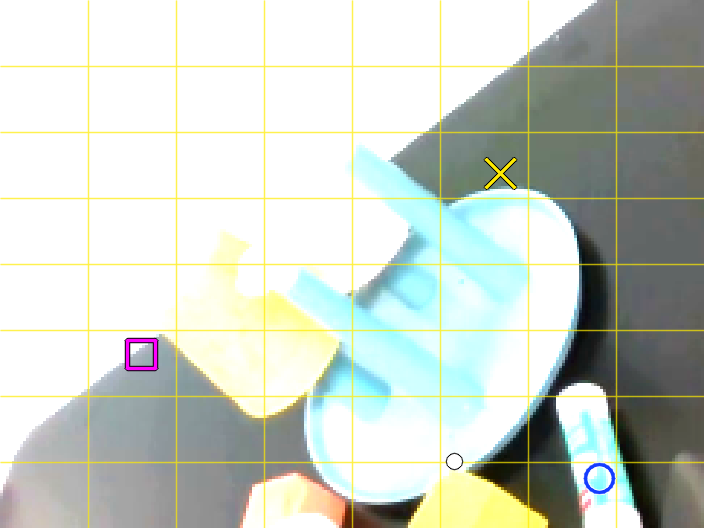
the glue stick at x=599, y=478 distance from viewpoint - 0.343 m
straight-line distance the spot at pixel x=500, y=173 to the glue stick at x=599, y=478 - 0.194 m
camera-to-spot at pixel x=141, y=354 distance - 0.681 m
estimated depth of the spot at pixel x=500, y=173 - 0.498 m
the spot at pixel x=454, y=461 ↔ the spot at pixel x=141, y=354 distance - 0.329 m
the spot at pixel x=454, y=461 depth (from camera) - 0.408 m
